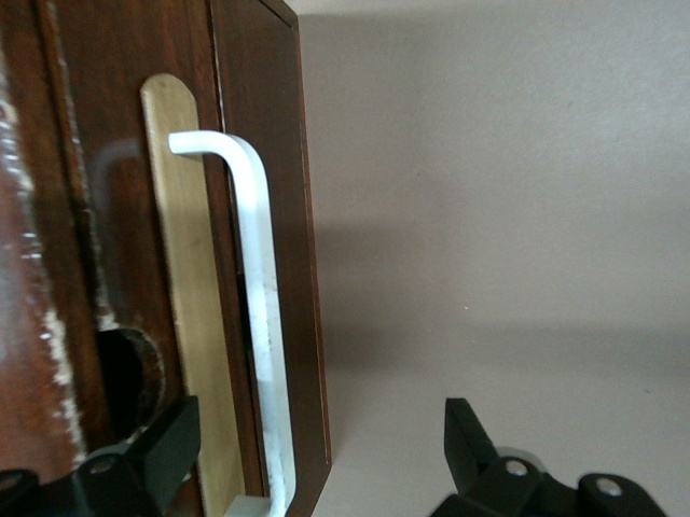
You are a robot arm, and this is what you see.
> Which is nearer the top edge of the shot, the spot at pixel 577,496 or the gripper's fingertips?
The gripper's fingertips.
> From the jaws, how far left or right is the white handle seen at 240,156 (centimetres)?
2.8 centimetres left.
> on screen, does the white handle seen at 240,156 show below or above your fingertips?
Above.
